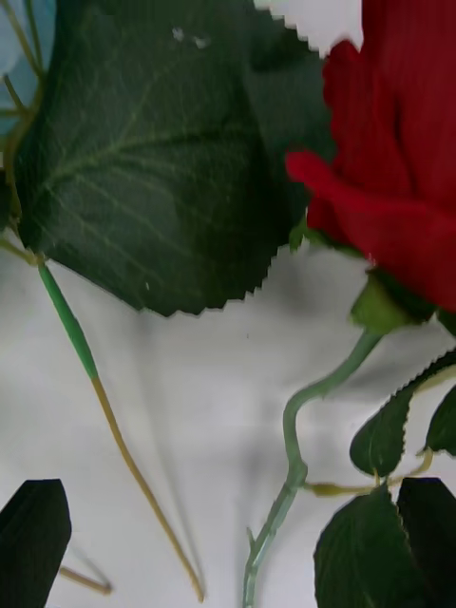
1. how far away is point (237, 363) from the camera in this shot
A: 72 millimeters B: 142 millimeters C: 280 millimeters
B
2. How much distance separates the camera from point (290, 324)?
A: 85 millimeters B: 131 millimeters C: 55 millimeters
B
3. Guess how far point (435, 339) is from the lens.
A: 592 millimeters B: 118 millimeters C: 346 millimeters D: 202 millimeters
B
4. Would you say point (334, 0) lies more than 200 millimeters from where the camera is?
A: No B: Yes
A
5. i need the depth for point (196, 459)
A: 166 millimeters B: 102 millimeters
A
